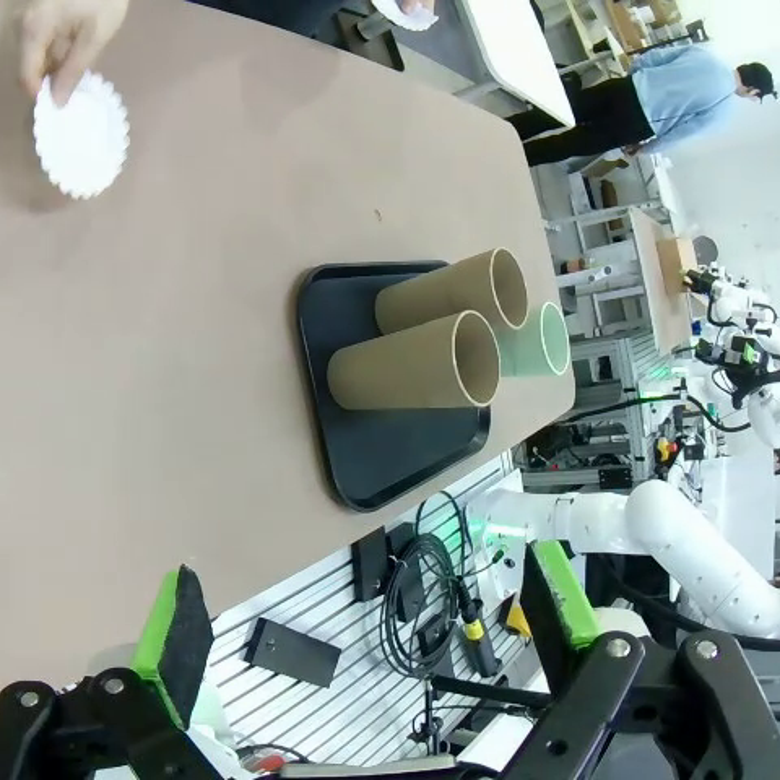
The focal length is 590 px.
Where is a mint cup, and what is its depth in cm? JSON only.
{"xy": [537, 350], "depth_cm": 64.0}
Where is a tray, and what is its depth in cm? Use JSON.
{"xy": [381, 454], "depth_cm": 65.5}
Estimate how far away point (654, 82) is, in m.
2.25
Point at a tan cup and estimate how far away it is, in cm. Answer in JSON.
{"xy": [439, 364], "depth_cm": 49.5}
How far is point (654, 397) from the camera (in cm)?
216.5
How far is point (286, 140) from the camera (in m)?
0.60
